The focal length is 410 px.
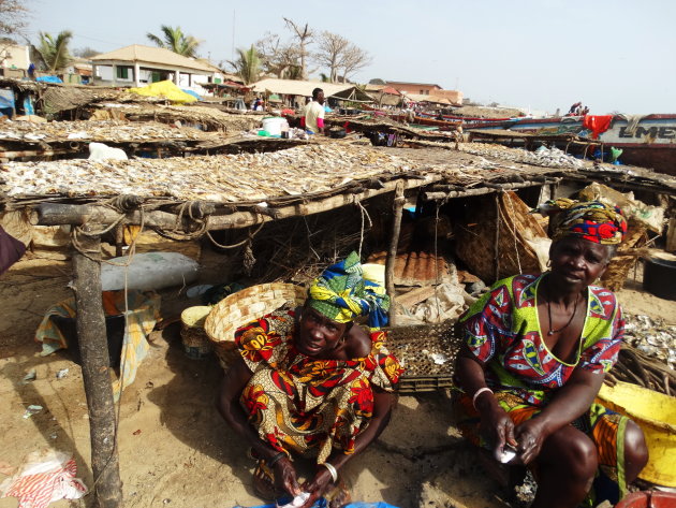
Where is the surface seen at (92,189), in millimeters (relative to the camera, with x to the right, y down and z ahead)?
(-1570, -412, 2617)

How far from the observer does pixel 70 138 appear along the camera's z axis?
593 cm

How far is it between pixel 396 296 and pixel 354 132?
6238 mm

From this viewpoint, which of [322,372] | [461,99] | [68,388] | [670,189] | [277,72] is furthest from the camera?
[461,99]

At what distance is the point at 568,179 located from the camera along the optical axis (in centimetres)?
846

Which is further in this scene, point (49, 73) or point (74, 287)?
point (49, 73)

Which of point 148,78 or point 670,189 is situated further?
point 148,78

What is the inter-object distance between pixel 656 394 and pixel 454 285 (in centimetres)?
296

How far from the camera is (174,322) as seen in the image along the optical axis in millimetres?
4867

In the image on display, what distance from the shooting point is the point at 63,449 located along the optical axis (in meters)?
3.10

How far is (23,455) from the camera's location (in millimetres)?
3008

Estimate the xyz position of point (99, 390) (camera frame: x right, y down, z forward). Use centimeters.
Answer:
(-143, 82, 245)

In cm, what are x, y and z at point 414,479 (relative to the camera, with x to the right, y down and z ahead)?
(57, 166, 302)

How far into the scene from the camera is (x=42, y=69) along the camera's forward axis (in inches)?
1218

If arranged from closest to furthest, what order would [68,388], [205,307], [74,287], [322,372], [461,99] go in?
[74,287], [322,372], [68,388], [205,307], [461,99]

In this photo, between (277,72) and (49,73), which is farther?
(277,72)

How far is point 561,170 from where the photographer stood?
7598 mm

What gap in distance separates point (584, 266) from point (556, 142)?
13.5 metres

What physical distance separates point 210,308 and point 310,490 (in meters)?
2.41

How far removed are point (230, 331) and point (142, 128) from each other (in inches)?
201

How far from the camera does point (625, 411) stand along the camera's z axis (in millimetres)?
2580

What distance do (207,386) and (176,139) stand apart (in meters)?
4.60

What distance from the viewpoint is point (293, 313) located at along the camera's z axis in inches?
115
